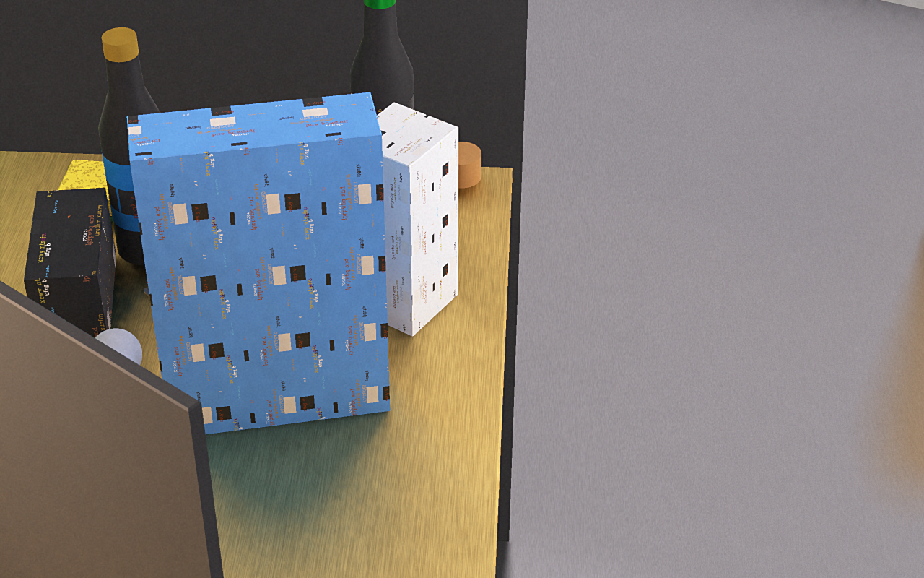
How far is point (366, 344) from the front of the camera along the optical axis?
1.379m

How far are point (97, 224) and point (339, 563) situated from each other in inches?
15.98

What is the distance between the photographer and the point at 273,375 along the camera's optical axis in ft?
4.528

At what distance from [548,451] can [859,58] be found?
1399 mm

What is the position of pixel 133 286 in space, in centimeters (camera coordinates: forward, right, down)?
(155.8, -30.5, -0.2)

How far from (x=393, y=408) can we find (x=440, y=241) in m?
0.157

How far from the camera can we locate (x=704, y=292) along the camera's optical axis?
3026 mm

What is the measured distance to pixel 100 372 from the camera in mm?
781

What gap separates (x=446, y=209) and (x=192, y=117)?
285mm

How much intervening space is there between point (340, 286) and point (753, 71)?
2.420 metres

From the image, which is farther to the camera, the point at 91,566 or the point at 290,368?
the point at 290,368

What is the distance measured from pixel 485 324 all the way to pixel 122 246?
35.3 cm

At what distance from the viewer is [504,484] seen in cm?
248.5

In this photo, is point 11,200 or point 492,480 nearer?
point 492,480

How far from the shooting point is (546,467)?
2685mm

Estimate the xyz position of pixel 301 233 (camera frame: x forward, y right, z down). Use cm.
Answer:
(129.3, -12.4, -4.3)

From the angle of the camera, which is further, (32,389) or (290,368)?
(290,368)

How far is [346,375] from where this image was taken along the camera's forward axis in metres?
1.396

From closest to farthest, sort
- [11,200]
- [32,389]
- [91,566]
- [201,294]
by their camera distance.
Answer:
1. [32,389]
2. [91,566]
3. [201,294]
4. [11,200]

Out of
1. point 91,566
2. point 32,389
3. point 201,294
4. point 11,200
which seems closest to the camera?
point 32,389

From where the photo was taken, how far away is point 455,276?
1.532 meters

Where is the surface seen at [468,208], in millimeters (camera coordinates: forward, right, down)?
(1654, 7, -79)

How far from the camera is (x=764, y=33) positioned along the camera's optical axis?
371.7 cm
